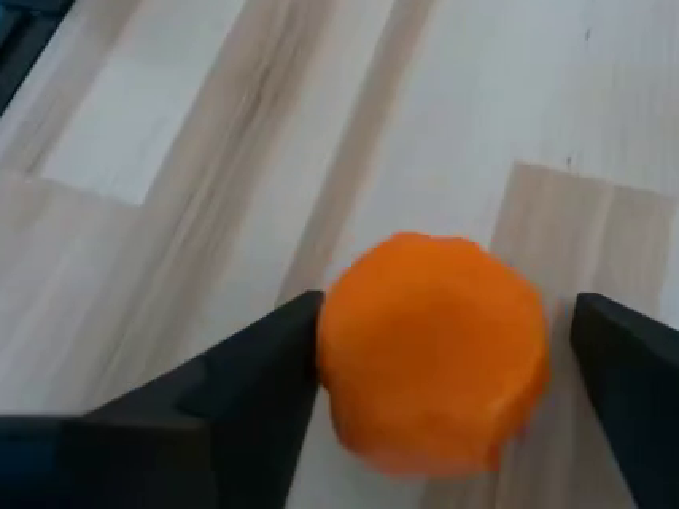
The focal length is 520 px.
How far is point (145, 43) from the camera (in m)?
0.140
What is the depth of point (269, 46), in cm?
13.6
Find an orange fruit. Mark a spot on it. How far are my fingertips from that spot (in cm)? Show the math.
Where the fingertips would meet: pixel (454, 312), depth ≈ 10.9 cm
Orange fruit: pixel (434, 353), depth ≈ 8.0 cm
Ahead = object depth - fingertip depth = 8.0 - 10.9 = -2.9 cm
Right of the fingertips ≈ -0.6 cm
Down from the fingertips ≈ 0.2 cm
Straight-line distance = √(ahead² + right² + down²) = √((-2.9)² + (-0.6)² + 0.2²) = 3.0 cm
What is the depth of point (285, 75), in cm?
13.2
